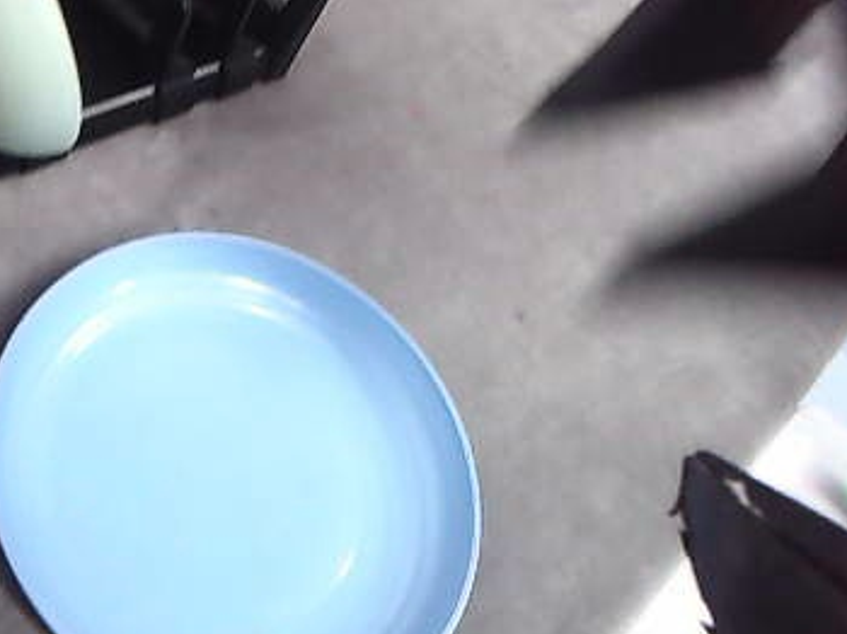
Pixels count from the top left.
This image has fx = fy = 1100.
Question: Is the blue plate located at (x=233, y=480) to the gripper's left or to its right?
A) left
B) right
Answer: A)

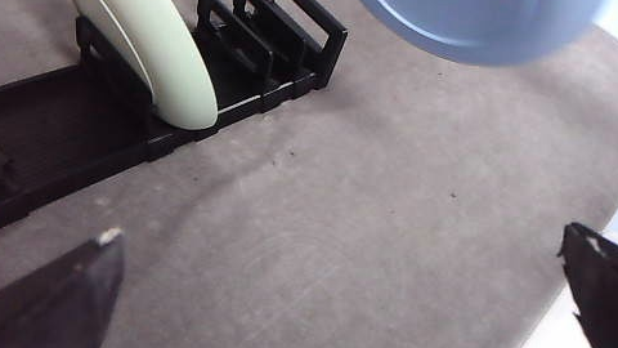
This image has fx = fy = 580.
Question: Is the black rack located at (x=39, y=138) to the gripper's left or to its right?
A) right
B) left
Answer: B)

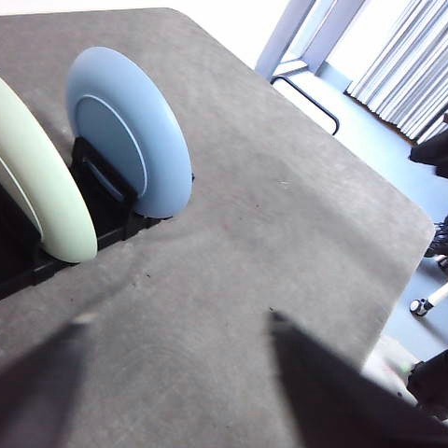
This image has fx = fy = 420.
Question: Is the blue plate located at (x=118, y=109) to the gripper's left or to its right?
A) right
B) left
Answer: B)

